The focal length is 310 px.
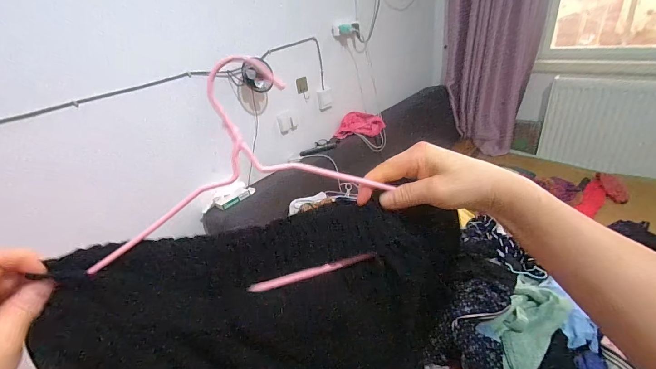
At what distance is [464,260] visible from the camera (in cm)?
105.2

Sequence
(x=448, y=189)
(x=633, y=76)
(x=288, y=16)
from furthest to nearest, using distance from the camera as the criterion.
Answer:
(x=633, y=76) > (x=288, y=16) > (x=448, y=189)

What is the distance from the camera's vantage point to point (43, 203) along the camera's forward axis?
88.7 cm

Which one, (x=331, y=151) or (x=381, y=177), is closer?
(x=381, y=177)

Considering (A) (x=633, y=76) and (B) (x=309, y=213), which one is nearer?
(B) (x=309, y=213)

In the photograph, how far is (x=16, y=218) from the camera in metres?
0.851

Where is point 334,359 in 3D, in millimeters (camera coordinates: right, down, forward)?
(25, 705, 1251)

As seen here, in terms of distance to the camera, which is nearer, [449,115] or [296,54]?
[296,54]

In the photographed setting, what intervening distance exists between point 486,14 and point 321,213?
65.16 inches

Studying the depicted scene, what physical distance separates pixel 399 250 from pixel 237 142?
1.034 m

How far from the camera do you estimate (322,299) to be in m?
1.315

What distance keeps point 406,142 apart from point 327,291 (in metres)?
1.663

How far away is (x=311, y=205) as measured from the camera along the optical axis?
1.330 meters

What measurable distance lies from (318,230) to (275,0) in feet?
3.396

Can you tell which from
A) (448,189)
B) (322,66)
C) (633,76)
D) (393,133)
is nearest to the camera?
(448,189)

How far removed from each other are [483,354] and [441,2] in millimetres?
2166

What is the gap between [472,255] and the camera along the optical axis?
1.038 m

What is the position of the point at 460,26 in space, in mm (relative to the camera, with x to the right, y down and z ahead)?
(874, -1048, 2057)

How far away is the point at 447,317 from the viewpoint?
101.5 cm

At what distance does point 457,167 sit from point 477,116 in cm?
213.3

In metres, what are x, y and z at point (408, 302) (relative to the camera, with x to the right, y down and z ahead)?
(0.297, 0.434, 1.146)

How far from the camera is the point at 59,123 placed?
0.883 m

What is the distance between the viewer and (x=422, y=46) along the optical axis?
2211 millimetres
